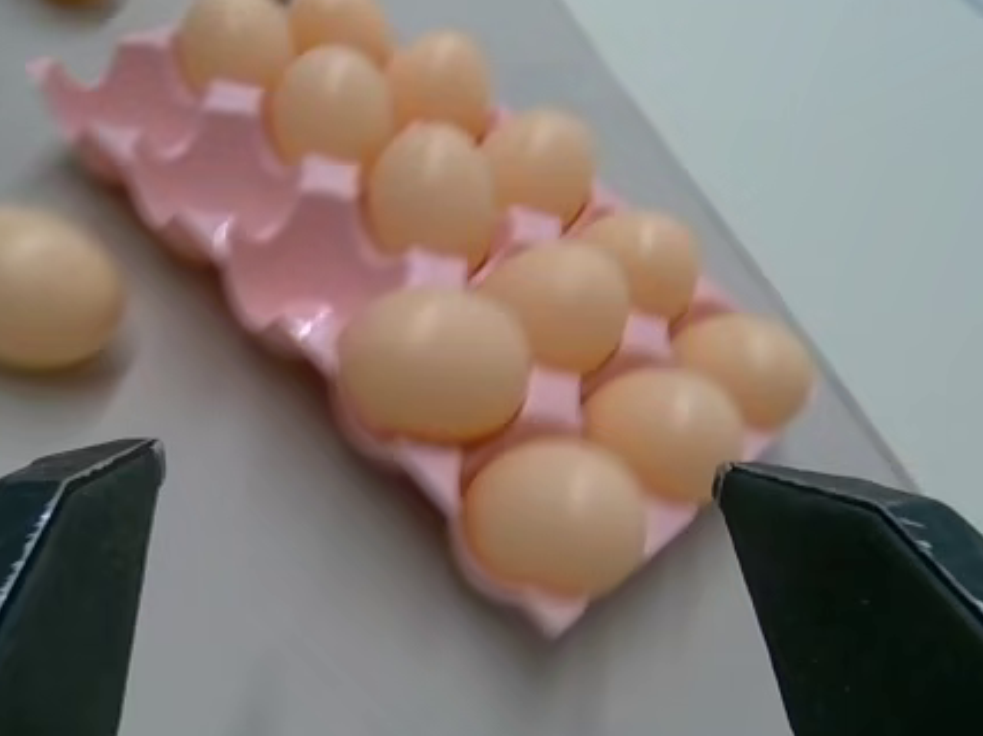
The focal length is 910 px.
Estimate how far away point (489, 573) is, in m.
0.21
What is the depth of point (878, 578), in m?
0.07
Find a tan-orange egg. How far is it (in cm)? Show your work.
Pixel: (431, 359)
Edges: (340, 356), (528, 373)
Apparent size = √((528 − 340)² + (373 − 356)²) = 189 px
Real size ≈ 4.6 cm
Distance from the camera = focal length × real size ÷ apparent size = 910 × 4.6 ÷ 189 = 22.1 cm
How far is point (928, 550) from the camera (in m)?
0.07
